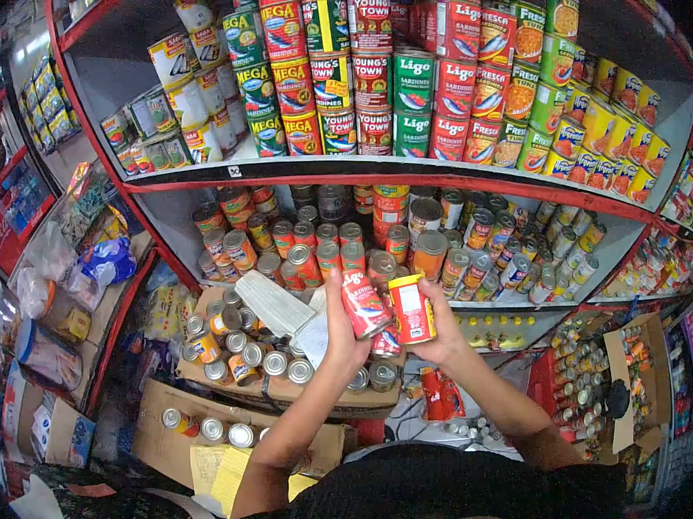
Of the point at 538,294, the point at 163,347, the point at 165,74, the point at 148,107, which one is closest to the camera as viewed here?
the point at 165,74

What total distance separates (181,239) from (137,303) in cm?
39.0

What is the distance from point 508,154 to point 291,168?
0.34 m

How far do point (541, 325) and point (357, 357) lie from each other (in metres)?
0.93

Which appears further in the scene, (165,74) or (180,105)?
(180,105)

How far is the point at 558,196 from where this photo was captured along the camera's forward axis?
0.34m

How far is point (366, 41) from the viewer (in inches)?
9.12

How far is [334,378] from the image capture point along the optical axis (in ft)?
1.00

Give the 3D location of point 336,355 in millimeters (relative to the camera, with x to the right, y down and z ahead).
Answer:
(-11, 118, 311)

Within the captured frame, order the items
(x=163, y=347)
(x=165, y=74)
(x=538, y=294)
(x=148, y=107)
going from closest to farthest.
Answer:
(x=165, y=74), (x=148, y=107), (x=538, y=294), (x=163, y=347)

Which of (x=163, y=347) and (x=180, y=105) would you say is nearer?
(x=180, y=105)

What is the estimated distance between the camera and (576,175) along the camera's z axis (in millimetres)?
307

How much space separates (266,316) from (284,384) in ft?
0.50

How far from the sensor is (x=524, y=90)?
0.24 metres

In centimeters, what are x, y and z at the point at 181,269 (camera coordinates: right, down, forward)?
(-47.6, 3.1, 66.4)

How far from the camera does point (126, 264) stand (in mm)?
471

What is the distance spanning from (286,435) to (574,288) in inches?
32.36

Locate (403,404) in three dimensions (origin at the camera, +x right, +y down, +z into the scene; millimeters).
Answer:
(301, 751, 1210)

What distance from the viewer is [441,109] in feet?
0.94

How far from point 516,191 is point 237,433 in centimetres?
65.8

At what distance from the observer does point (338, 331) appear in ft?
1.04

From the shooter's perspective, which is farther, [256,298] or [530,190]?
[256,298]

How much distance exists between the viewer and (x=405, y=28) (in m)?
0.35
